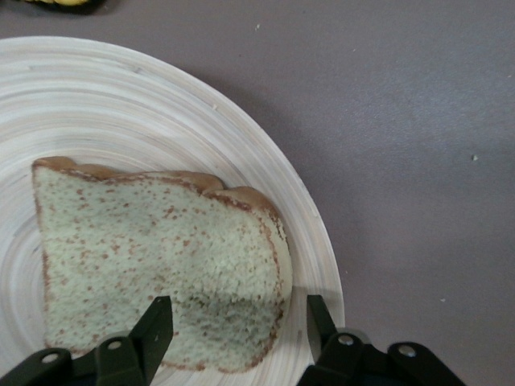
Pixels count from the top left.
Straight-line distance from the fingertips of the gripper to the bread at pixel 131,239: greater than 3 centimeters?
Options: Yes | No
Yes
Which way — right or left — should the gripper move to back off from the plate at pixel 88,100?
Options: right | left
right
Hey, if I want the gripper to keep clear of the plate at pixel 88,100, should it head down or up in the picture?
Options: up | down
down
